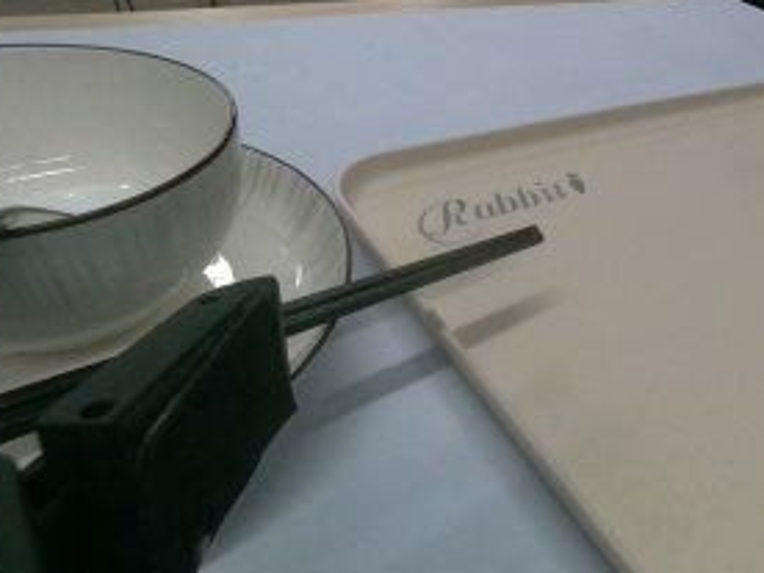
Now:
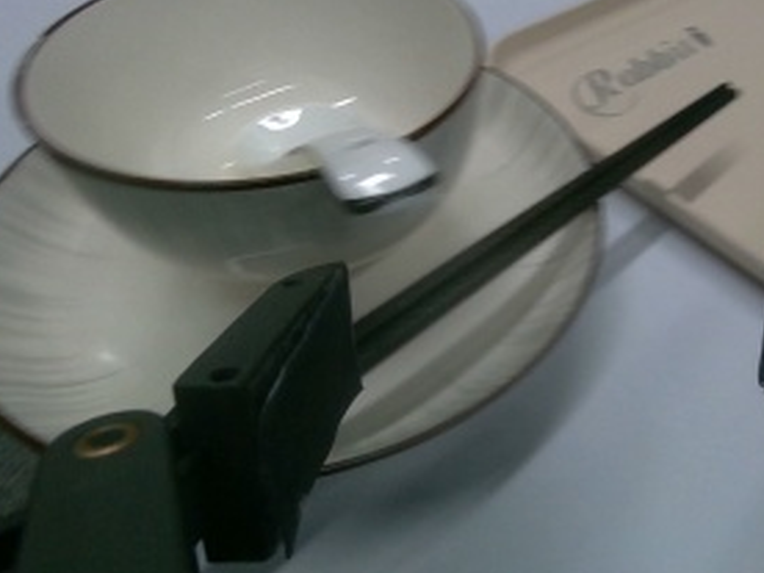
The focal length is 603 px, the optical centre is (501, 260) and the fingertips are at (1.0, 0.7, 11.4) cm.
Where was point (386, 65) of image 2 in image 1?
[168, 159]
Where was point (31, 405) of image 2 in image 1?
out of view
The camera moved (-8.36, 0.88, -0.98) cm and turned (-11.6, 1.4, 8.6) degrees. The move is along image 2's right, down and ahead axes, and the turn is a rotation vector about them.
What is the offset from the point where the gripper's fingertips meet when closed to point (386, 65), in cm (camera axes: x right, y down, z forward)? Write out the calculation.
Same point in image 1: (168, 159)
Lens distortion: small
Without the rotation = (168, 159) rotated by (11.6, -1.4, -8.6) degrees = (110, 82)
Disparity in x = 110 − 386 = -276 px
Pixels from centre = 110 − 501 = -391 px
Depth = (focal length × move right − pixels from centre × move ahead) ÷ disparity = (603 × (-8.36) − (-391) × (-0.98)) ÷ (-276) = (-5041.08 − 383.18) ÷ (-276) = -5424.26 ÷ (-276) = 19.7 cm
Right of the camera = (x − centre x) × depth ÷ focal length = (386 − 501) × 19.7 ÷ 603 = -3.8 cm
Down from the camera = (y − centre y) × depth ÷ focal length = (65 − 260) × 19.7 ÷ 603 = -6.4 cm
Offset = (right, down, depth) − fingertips = (-3.8, -6.4, 19.7) − (1.0, 0.7, 11.4) = (-4.8, -7.1, 8.3) cm
Between the fingers? no
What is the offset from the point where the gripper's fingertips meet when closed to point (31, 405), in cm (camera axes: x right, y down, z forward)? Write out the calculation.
Same point in image 1: out of view, so can't triangulate
Depth by eye ≈ 14.0 cm
Right of the camera = (x − centre x) × depth ÷ focal length = (31 − 501) × 14.0 ÷ 603 = -10.9 cm
Down from the camera = (y − centre y) × depth ÷ focal length = (405 − 260) × 14.0 ÷ 603 = 3.4 cm
Offset = (right, down, depth) − fingertips = (-10.9, 3.4, 14.0) − (1.0, 0.7, 11.4) = (-11.9, 2.7, 2.6) cm
Between the fingers? no
